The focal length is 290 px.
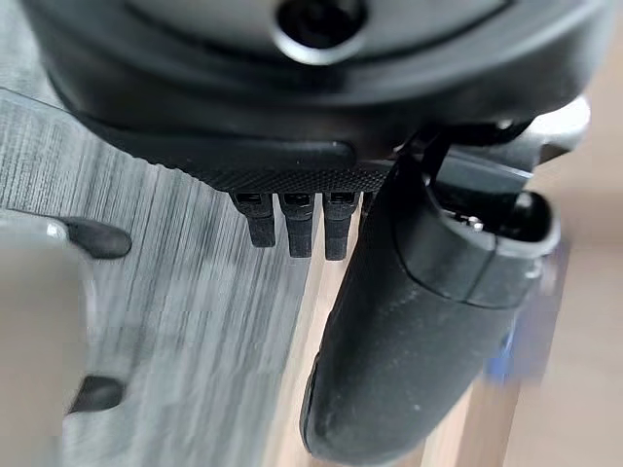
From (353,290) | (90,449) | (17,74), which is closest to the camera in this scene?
(353,290)

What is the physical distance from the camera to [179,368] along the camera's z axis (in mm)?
627

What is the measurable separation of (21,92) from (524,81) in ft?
2.227

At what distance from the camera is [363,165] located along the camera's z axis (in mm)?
80

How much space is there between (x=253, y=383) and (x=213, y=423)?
11.8 centimetres

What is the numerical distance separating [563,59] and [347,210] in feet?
0.333

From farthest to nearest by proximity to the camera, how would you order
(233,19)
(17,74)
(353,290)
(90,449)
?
(90,449) → (17,74) → (353,290) → (233,19)

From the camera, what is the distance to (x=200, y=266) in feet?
2.068

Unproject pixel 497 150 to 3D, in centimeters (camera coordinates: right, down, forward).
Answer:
(3.0, -1.7, 5.2)

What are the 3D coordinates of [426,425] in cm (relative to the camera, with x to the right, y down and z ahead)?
(2.5, 4.5, 7.4)

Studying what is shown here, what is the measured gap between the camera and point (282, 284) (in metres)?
0.762

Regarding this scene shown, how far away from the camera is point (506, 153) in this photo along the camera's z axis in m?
0.052

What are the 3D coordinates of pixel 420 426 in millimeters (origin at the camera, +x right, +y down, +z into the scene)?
(24, 45, 73)

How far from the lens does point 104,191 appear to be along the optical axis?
20.51 inches

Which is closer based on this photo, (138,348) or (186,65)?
(186,65)

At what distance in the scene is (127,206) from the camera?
0.542 meters

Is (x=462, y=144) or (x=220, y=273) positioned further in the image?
(x=220, y=273)

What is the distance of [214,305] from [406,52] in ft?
2.259

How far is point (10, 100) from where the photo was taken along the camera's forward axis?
1.442 feet

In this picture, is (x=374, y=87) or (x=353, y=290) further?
(x=353, y=290)

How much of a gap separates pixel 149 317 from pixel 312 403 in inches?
24.18

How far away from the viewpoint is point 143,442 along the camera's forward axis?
1.964 ft

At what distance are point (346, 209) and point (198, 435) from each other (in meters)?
0.760
